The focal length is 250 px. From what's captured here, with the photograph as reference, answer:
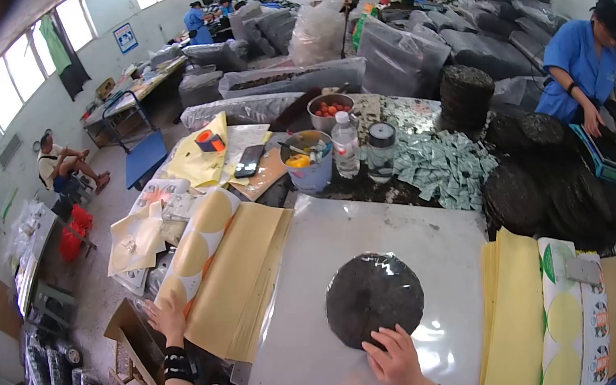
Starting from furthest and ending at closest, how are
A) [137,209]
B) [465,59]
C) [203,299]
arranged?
[465,59]
[137,209]
[203,299]

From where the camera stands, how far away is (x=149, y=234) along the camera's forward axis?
0.698m

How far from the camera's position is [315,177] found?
2.203ft

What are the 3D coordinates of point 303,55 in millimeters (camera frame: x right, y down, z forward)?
(-72, -1358, 2180)

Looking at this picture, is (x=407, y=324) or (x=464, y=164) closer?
(x=407, y=324)

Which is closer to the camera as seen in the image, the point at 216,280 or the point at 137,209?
the point at 216,280

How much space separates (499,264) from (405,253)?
0.251 meters

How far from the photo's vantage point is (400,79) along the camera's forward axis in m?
1.486

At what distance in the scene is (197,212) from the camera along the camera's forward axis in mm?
654

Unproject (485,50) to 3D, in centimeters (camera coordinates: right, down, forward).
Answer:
(117.3, -103.0, 115.9)

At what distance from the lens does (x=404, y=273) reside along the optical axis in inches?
17.33

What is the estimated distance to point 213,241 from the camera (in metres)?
0.621

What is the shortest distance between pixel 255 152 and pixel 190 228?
1.178 ft

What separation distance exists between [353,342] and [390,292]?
4.94 inches

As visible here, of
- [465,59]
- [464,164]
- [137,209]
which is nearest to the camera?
[464,164]

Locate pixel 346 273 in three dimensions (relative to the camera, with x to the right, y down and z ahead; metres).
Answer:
(0.075, 0.158, 0.461)

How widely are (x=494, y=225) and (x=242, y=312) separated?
0.696 m

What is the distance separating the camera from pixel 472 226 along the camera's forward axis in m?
0.554

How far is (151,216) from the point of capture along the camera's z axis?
0.749m

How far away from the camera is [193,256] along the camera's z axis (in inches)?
23.55

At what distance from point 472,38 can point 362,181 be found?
175.6 centimetres

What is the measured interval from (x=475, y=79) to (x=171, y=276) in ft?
3.794

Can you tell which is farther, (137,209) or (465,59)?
(465,59)
